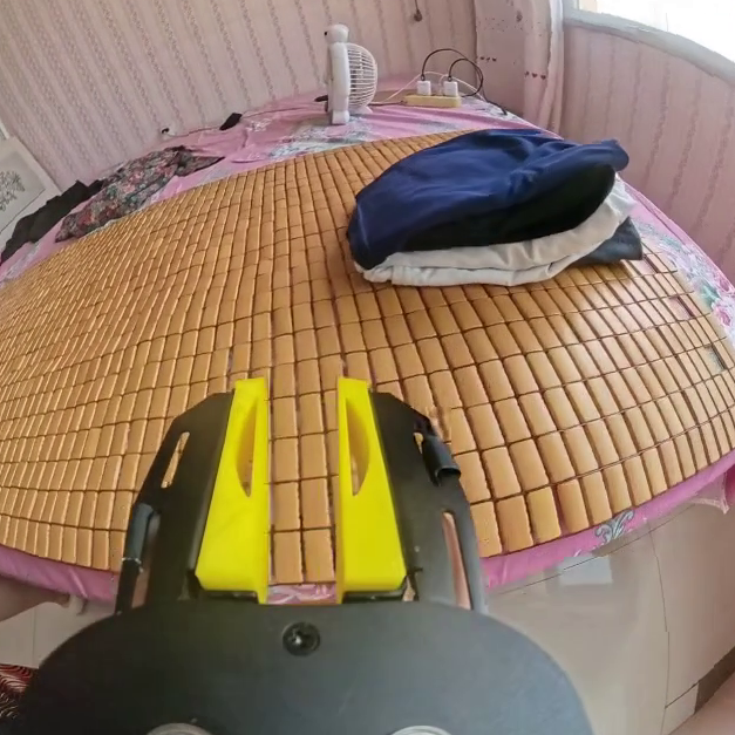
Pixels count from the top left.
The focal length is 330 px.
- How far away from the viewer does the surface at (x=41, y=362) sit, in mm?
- 375 mm.
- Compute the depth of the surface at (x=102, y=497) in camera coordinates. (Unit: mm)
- 238 mm.
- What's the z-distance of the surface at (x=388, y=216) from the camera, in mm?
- 322 mm.
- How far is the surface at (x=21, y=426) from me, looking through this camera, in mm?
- 296 mm.
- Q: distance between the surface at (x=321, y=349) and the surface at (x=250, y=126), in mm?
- 1196 mm.
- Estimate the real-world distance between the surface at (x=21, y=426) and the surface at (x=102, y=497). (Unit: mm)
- 250 mm.
